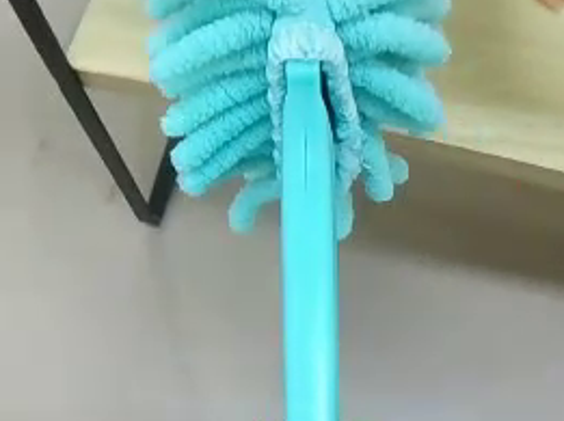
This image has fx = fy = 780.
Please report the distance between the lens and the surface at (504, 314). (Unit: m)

about 0.418 m

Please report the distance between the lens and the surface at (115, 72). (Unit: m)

about 0.298 m

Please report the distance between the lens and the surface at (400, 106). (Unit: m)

about 0.149 m

